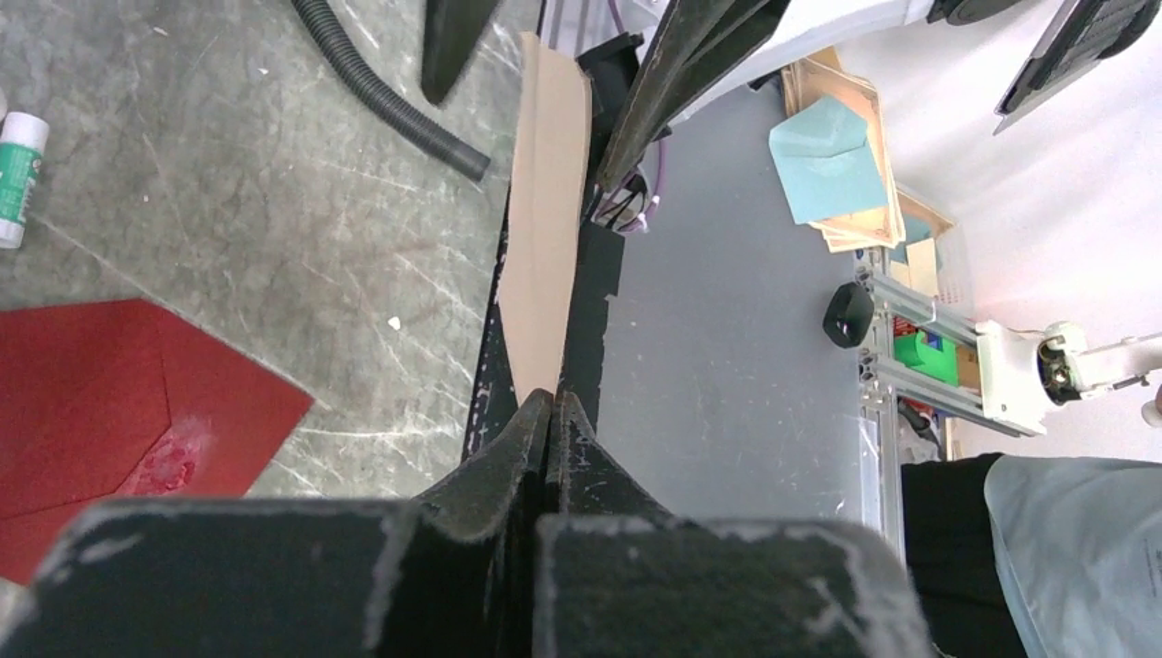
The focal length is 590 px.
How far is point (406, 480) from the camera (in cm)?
44.2
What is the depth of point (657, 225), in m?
0.629
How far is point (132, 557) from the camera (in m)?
0.032
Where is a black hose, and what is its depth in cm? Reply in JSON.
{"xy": [421, 130], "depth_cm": 49.0}
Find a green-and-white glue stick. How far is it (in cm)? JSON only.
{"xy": [30, 143], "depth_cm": 35.4}
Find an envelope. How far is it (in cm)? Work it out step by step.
Location: (821, 150)
Edges: (810, 106), (840, 214)
Span in pixels = √((840 - 810)² + (214 - 106)²) = 112 px
Physical span ≈ 15.4 cm
Distance = focal length × physical span / span in pixels = 590 × 15.4 / 112 = 81.1 cm
